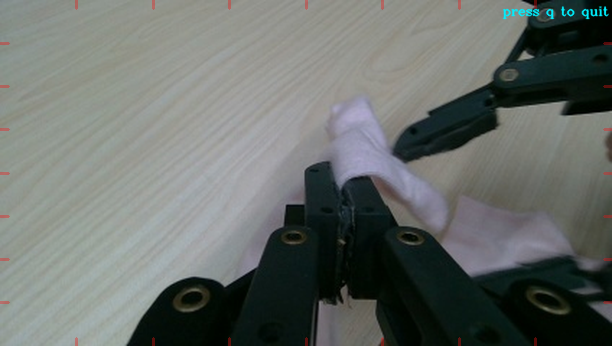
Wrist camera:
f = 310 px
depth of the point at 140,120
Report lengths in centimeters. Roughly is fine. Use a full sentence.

The z-distance from the camera to the point at 140,120 is 22 centimeters.

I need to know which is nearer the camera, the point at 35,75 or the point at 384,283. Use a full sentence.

Between the point at 35,75 and the point at 384,283, the one more in the foreground is the point at 384,283.

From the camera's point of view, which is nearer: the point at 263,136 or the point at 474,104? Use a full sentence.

Of the point at 263,136 and the point at 474,104, the lower depth value goes to the point at 474,104.

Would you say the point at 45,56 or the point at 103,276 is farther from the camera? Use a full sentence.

Of the point at 45,56 and the point at 103,276, the more remote from the camera is the point at 45,56.

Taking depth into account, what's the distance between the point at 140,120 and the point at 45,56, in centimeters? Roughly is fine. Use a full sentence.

Between the point at 140,120 and the point at 45,56, the distance is 11 centimeters.

